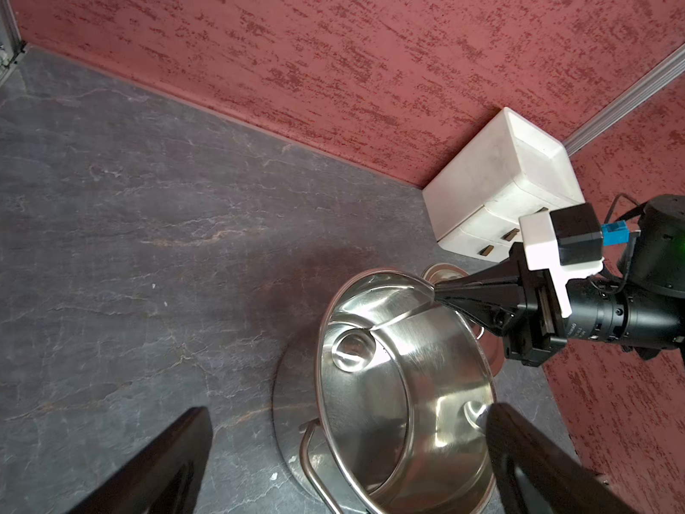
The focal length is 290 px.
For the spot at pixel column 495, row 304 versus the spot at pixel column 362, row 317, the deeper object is the spot at pixel column 362, row 317.
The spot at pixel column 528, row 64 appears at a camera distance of 61 cm.
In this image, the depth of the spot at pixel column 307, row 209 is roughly 60 cm.
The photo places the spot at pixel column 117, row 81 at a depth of 52 cm.
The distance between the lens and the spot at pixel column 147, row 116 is 52 cm.
